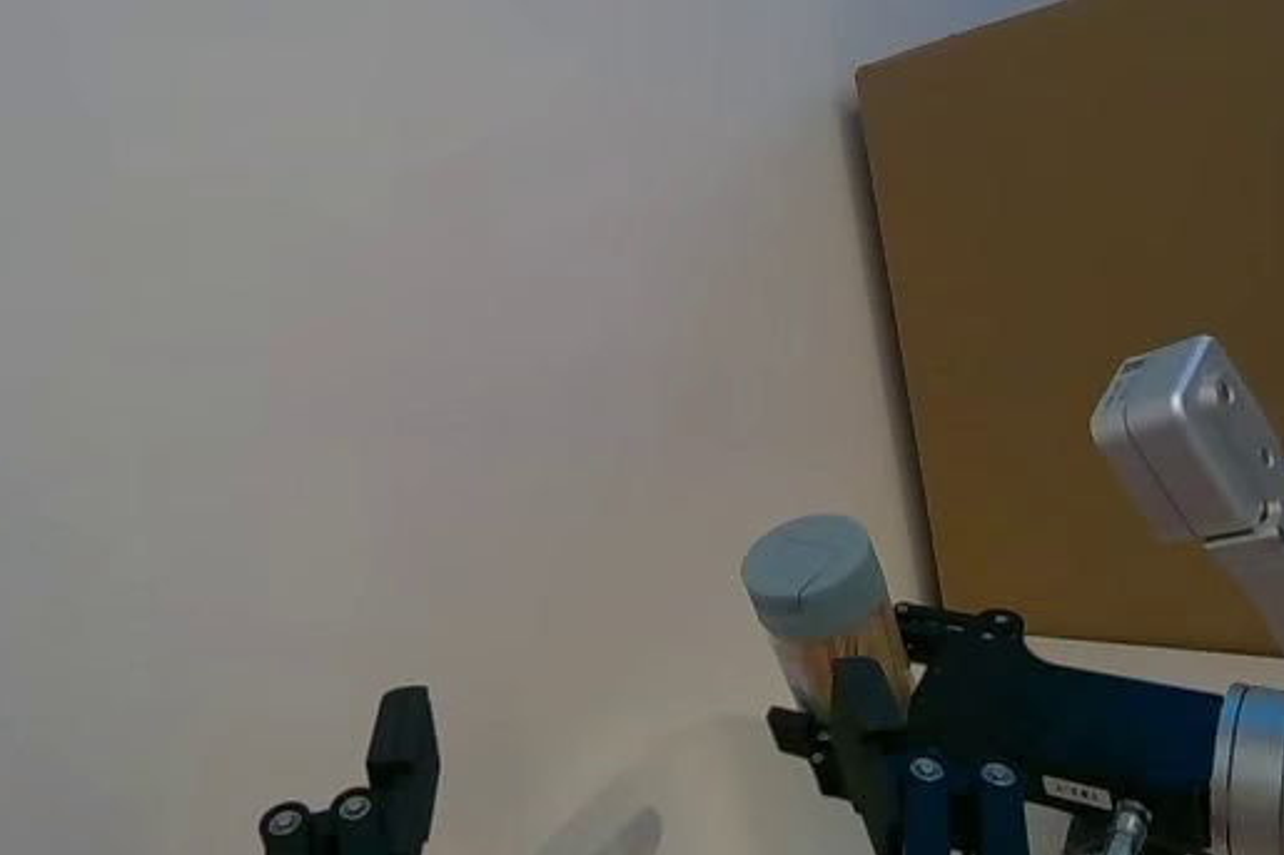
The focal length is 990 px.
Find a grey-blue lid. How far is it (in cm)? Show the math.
Location: (814, 577)
Edges: (751, 599), (877, 557)
Span in pixels = √((877 - 751)² + (599 - 557)²) = 133 px
Actual span ≈ 4.9 cm
Depth = focal length · actual span / span in pixels = 990 · 4.9 / 133 = 36.5 cm
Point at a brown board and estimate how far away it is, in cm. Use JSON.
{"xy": [1140, 165], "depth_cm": 74.3}
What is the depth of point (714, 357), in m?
0.705
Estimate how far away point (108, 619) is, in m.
0.397
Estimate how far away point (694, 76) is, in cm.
71.2
